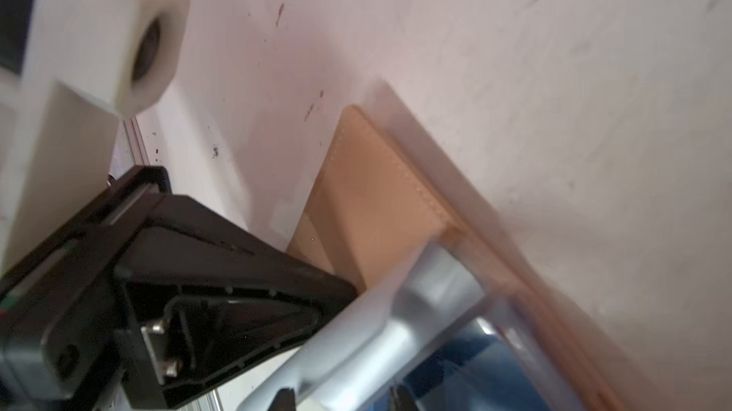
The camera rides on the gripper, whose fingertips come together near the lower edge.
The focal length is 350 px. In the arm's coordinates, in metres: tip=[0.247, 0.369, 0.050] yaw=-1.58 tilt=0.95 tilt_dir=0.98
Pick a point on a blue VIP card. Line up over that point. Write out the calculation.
Blue VIP card: pixel (470, 407)
Spot straight below the gripper: (376, 385)
Gap right in the image ≈ 0.026 m
Gap up in the image ≈ 0.001 m
Image right, in the arm's axes = (cos(yaw), sin(yaw)) = (cos(-1.58), sin(-1.58)) = (-0.009, -1.000)
Image up, in the arm's axes = (-sin(yaw), cos(yaw)) = (1.000, -0.009)
Move = gap right · image right + gap up · image up = 0.026 · (-0.009, -1.000) + 0.001 · (1.000, -0.009) = (0.001, -0.026) m
Goal = tip + move = (0.247, 0.369) + (0.001, -0.026) = (0.248, 0.343) m
Distance to move = √(0.001² + (-0.026)²) = 0.026 m
Lined up before moving (within 0.02 m)? 0.026 ≥ 0.02, so no
